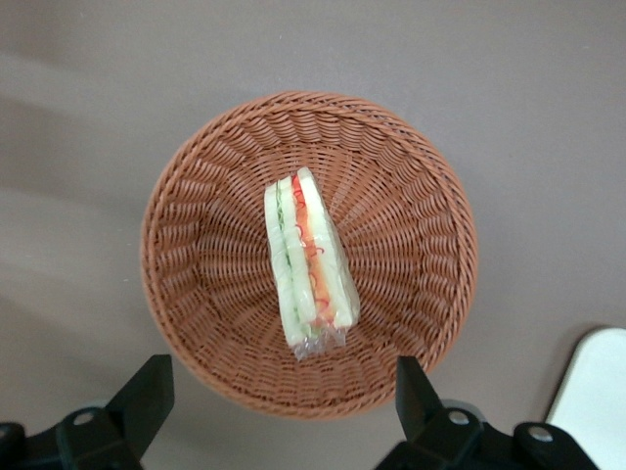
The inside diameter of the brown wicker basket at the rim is 0.27 meters.
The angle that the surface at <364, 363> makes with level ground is 58°.
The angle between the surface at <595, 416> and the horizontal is 0°.
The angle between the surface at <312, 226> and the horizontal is 38°.
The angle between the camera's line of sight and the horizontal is 80°.
